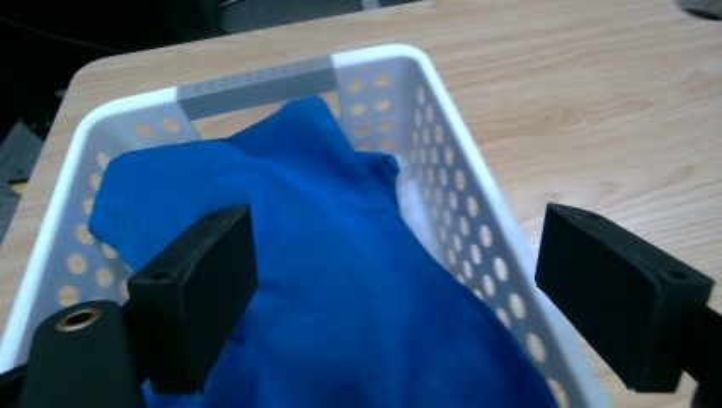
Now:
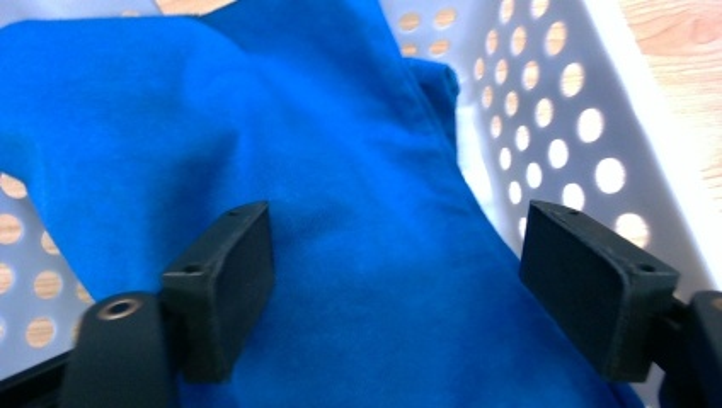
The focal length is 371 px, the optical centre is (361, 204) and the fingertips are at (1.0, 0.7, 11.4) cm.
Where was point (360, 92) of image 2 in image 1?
[329, 176]
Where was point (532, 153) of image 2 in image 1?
[459, 209]
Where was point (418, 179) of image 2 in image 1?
[374, 229]
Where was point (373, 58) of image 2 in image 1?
[335, 153]
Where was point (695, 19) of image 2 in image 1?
[565, 110]
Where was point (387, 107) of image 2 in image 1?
[348, 183]
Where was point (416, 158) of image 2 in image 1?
[371, 216]
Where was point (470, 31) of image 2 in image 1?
[403, 132]
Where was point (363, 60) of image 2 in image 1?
[329, 155]
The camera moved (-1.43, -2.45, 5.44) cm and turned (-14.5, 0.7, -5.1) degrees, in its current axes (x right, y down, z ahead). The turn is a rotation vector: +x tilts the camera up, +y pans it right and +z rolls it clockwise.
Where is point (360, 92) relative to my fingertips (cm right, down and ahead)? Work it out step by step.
In image 1: (329, 176)
Lens distortion: small
Corrected for the turn = (329, 176) rotated by (14.5, -0.7, 5.1) degrees = (330, 74)
Disparity in x = 330 - 360 = -30 px
Pixels from centre = 330 - 361 = -31 px
Depth = (focal length * move right - pixels from centre * move ahead) / disparity = (371 * (-1.43) - (-31) * 5.44) / (-30) = (-530.53 - (-168.64)) / (-30) = -361.89 / (-30) = 12.1 cm
Right of the camera = (x - centre x) * depth / focal length = (360 - 361) * 12.1 / 371 = 0.0 cm
Down from the camera = (y - centre y) * depth / focal length = (92 - 204) * 12.1 / 371 = -3.7 cm
Offset = (right, down, depth) - fingertips = (0.0, -3.7, 12.1) - (1.0, 0.7, 11.4) = (-1.0, -4.4, 0.7) cm
Between the fingers? no
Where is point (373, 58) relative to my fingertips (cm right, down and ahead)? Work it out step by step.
In image 1: (335, 153)
Lens distortion: small
Corrected for the turn = (335, 153) rotated by (14.5, -0.7, 5.1) degrees = (338, 49)
Disparity in x = 338 - 373 = -35 px
Pixels from centre = 338 - 361 = -23 px
Depth = (focal length * move right - pixels from centre * move ahead) / disparity = (371 * (-1.43) - (-23) * 5.44) / (-35) = (-530.53 - (-125.12)) / (-35) = -405.41 / (-35) = 11.6 cm
Right of the camera = (x - centre x) * depth / focal length = (373 - 361) * 11.6 / 371 = 0.4 cm
Down from the camera = (y - centre y) * depth / focal length = (58 - 204) * 11.6 / 371 = -4.6 cm
Offset = (right, down, depth) - fingertips = (0.4, -4.6, 11.6) - (1.0, 0.7, 11.4) = (-0.6, -5.3, 0.2) cm
Between the fingers? no
